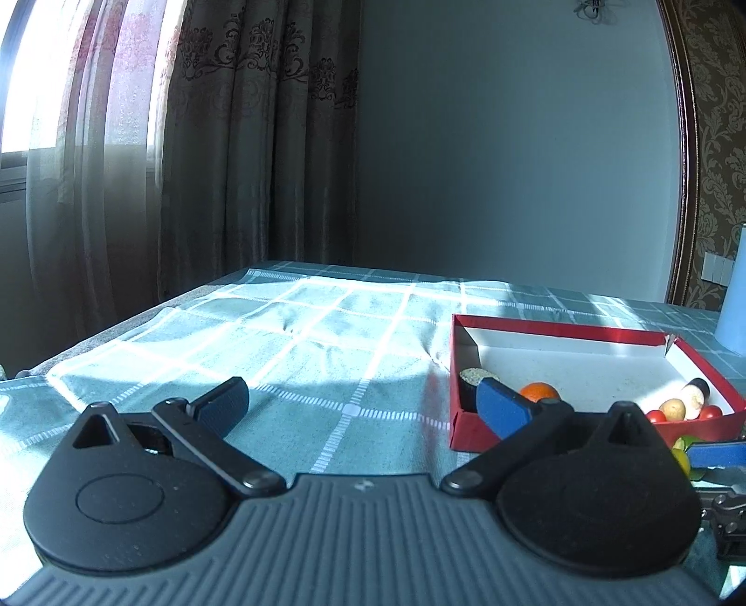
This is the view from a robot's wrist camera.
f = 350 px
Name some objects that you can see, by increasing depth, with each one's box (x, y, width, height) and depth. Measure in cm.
1. orange fruit: [519, 382, 41, 21], 21.1 cm
2. black and white object: [459, 367, 41, 46], 25.0 cm
3. red and white box: [449, 315, 297, 138], 31.9 cm
4. gray patterned curtain: [157, 0, 203, 298], 87.3 cm

